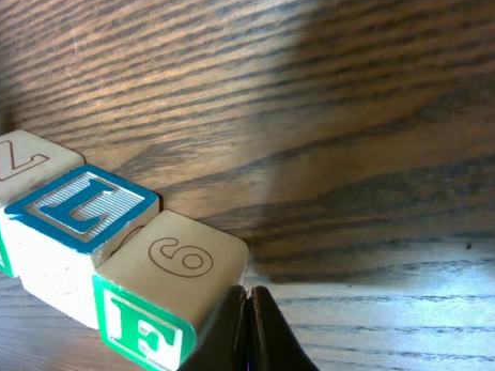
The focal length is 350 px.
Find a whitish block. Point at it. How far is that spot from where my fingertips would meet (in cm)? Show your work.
Where the fingertips would meet: pixel (245, 304), depth ≈ 9.5 cm
Whitish block: pixel (74, 220), depth ≈ 9.0 cm
Forward = object depth - fingertip depth = 9.0 - 9.5 = -0.5 cm
Right of the fingertips ≈ -4.5 cm
Down from the fingertips ≈ -2.3 cm
Total distance = √(forward² + right² + down²) = √((-0.5)² + (-4.5)² + (-2.3)²) = 5.1 cm
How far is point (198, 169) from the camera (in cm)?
9.5
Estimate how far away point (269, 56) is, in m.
0.073
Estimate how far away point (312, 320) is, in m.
0.104
